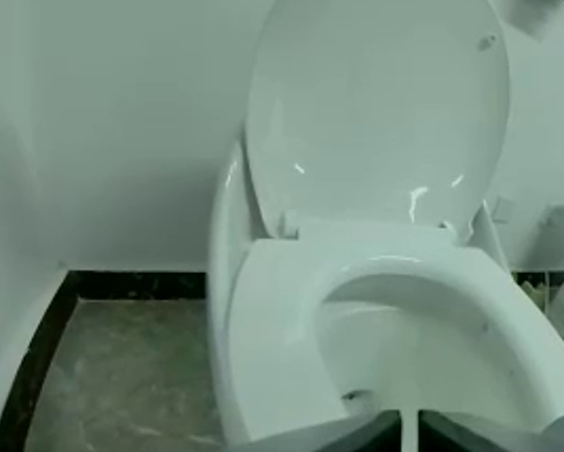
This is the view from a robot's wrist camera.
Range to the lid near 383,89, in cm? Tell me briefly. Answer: Looking through the camera, the lid near 383,89 is about 39.8 cm away.
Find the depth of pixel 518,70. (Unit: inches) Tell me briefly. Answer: In camera coordinates, pixel 518,70 has a depth of 25.5 in.
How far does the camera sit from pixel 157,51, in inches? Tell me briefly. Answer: The estimated depth of pixel 157,51 from the camera is 25.7 in.
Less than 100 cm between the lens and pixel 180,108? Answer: Yes.
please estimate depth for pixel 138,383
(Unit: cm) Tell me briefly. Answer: Pixel 138,383 appears at a camera distance of 70.2 cm.
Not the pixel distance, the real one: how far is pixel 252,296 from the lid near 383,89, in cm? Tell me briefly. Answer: From pixel 252,296 to the lid near 383,89 it is 30.6 cm.
